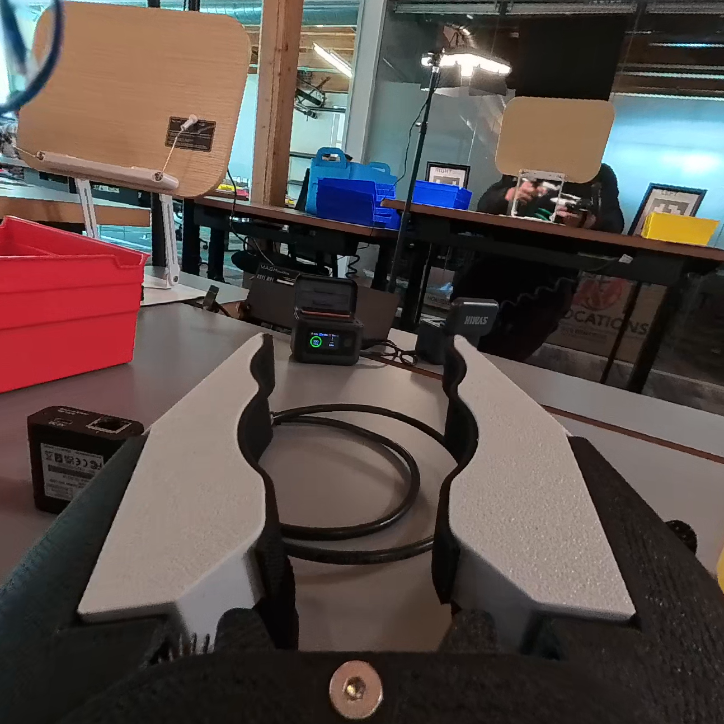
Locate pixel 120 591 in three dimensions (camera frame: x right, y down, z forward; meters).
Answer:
(-0.035, 0.033, 0.063)

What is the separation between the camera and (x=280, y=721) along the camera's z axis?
46 millimetres

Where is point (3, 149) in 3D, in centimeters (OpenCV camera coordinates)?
(-120.9, -71.6, 153.5)

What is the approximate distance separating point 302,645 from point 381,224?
1.997 m

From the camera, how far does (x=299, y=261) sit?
2778 mm

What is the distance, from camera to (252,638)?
0.187 feet

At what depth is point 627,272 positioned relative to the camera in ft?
5.050

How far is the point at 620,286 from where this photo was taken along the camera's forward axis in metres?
3.575

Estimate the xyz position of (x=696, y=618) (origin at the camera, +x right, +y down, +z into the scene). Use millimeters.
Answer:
(45, 34, 59)

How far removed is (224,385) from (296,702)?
0.073 meters

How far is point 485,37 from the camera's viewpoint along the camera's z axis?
3.586 metres

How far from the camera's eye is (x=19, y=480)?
24.8cm

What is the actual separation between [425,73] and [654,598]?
14.763 ft

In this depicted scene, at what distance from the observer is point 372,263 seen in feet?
13.092

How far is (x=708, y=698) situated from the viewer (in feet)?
0.169

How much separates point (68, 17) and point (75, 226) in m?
0.301
